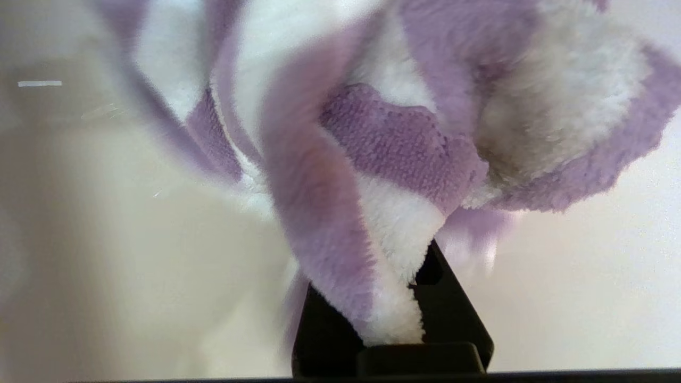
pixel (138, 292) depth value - 17.6 centimetres
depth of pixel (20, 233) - 16.5 centimetres
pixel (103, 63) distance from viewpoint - 14.7 centimetres
